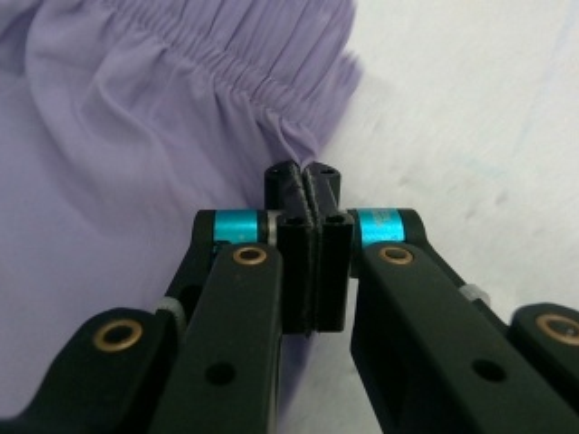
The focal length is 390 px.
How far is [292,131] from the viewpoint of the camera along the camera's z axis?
0.370 feet

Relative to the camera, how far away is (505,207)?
0.117 meters

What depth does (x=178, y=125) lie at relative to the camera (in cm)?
12.1

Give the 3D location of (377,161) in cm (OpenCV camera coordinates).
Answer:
(2.7, -1.7, 12.3)

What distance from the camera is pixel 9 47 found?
14.3cm

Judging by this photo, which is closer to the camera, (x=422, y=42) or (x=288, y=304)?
(x=288, y=304)

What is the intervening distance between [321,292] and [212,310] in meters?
0.033

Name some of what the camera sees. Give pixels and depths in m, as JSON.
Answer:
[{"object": "garment", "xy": [66, 181], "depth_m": 0.115}]

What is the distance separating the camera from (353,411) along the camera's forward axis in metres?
0.098

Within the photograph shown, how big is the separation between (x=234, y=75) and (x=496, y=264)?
0.311 ft

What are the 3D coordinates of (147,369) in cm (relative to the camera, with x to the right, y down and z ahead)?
(-1.9, 2.1, 5.2)

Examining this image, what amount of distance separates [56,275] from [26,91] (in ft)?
0.252

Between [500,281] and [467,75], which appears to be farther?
[467,75]

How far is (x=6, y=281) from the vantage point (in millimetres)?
102

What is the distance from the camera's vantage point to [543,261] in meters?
0.111

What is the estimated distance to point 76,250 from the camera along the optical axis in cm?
10.4

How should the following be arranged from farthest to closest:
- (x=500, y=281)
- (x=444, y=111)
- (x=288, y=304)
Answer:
(x=444, y=111), (x=500, y=281), (x=288, y=304)

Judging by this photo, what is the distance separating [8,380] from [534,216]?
0.482ft
